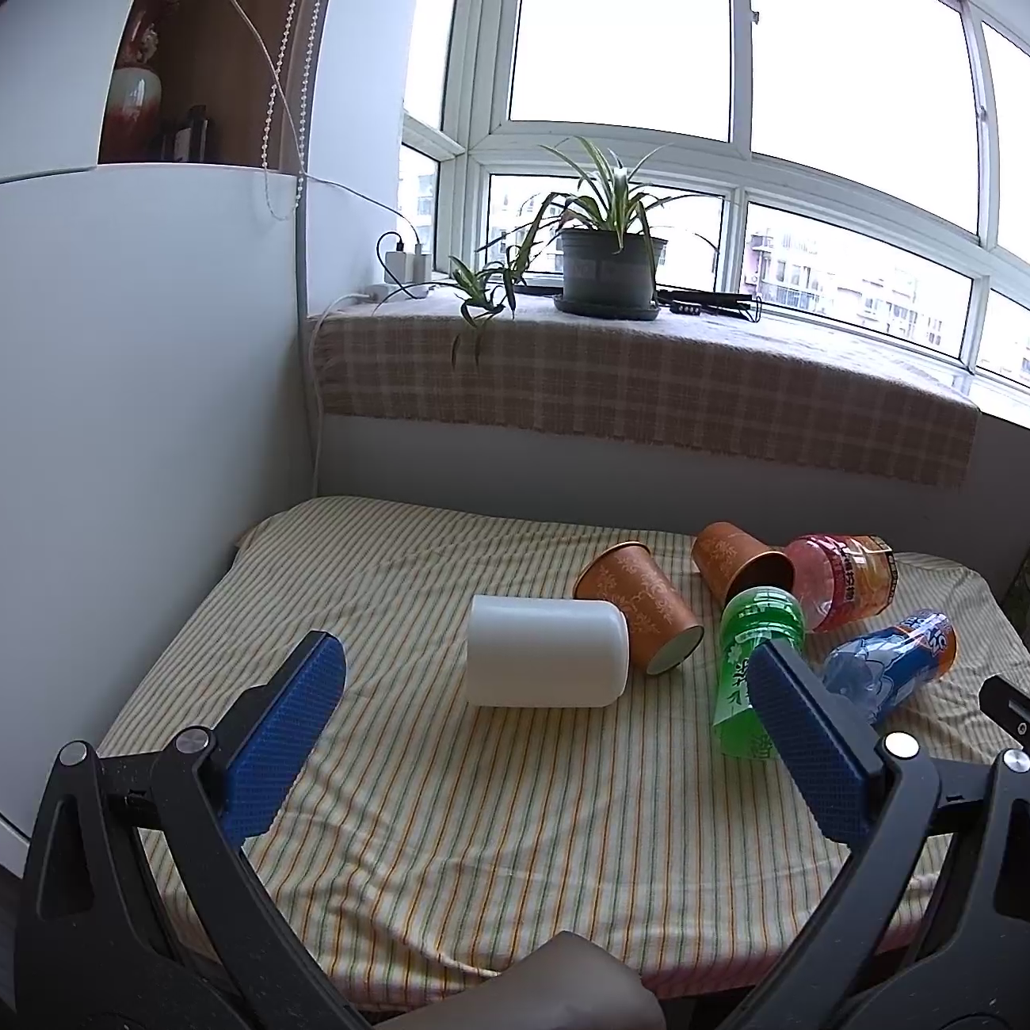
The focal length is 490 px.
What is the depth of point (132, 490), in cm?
32.0
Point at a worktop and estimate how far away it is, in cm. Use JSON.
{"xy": [462, 833], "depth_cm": 22.1}
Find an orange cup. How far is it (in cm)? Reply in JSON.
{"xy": [640, 605], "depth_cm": 32.5}
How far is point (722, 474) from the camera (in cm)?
57.2
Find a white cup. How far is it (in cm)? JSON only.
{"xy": [547, 651], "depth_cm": 27.5}
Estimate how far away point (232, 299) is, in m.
0.416
